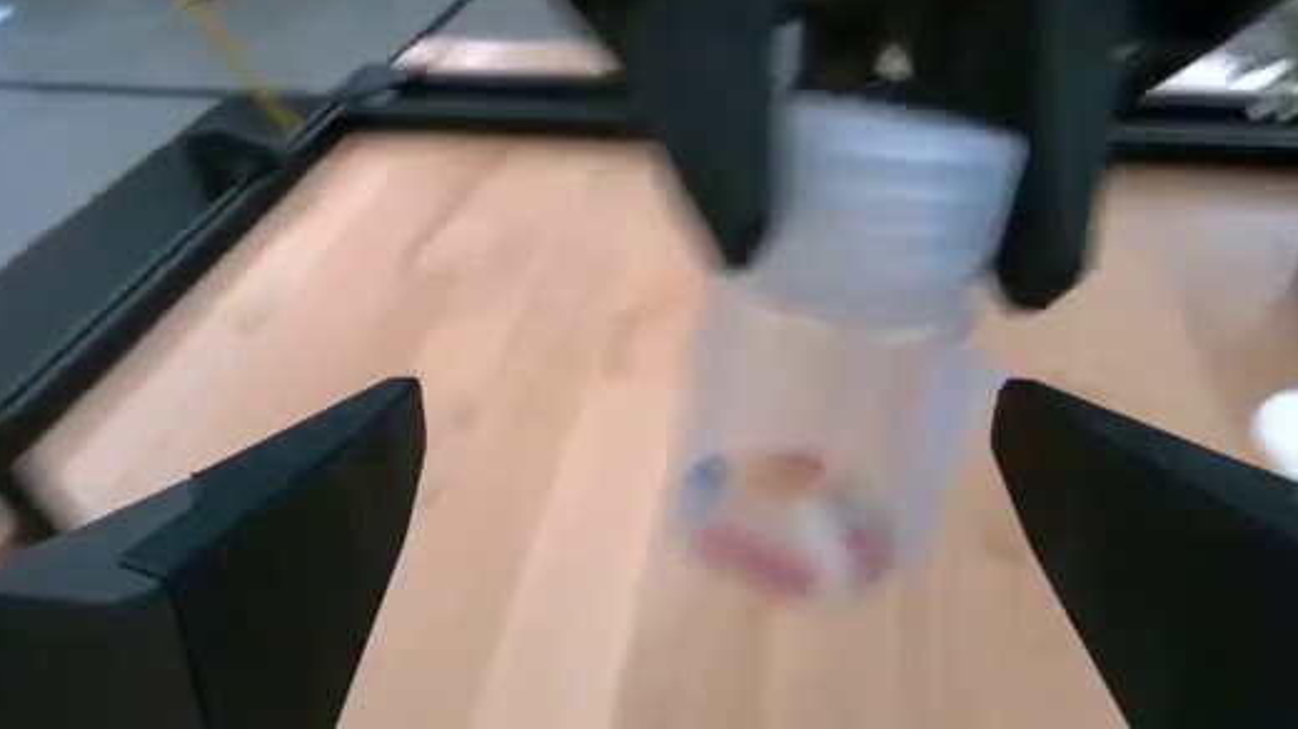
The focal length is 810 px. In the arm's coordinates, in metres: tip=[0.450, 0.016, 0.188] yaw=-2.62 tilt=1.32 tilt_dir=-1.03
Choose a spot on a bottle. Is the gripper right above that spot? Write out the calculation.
Bottle: at (839, 375)
Where the gripper would land: (707, 428)
Error right in the image ≈ 0.015 m
Error up in the image ≈ -0.008 m (as if seen from straight overhead; perspective puts the point's pixel above the landing spot)
Image right, in the arm's axes = (cos(yaw), sin(yaw)) = (cos(-2.62), sin(-2.62)) = (-0.867, -0.498)
Image up, in the arm's axes = (-sin(yaw), cos(yaw)) = (0.498, -0.867)
Move = error right * image right + error up * image up = 0.015 * (-0.867, -0.498) + (-0.008) * (0.498, -0.867) = (-0.017, -0.001) m
Goal = tip + move = (0.450, 0.016) + (-0.017, -0.001) = (0.433, 0.015) m
Length of the move = sqrt((-0.017)^2 + (-0.001)^2) = 0.017 m
Lined up (within 0.02 m)? 0.017 < 0.02, so yes
